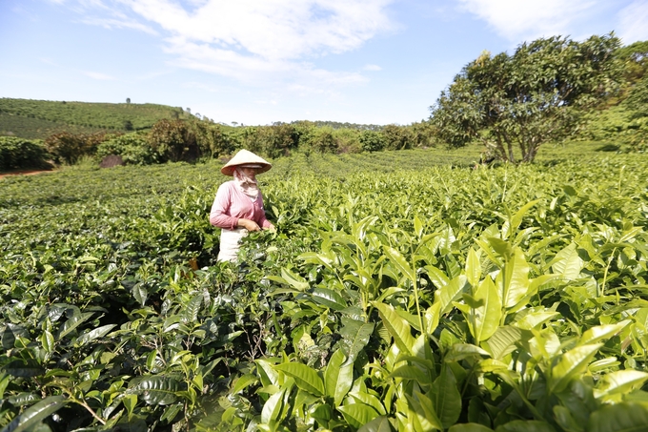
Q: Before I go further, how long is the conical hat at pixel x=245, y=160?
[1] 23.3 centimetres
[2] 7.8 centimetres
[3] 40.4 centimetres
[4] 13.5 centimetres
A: 3
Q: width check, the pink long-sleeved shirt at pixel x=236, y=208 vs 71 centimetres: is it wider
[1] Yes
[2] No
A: 2
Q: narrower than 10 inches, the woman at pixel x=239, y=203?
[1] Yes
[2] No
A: 2
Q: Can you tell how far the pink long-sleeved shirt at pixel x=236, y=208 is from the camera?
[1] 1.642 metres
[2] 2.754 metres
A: 2
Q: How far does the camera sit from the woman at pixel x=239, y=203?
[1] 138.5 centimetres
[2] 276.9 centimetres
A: 2
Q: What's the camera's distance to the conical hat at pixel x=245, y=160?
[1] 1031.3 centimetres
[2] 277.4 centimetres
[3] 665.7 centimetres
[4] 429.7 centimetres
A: 2
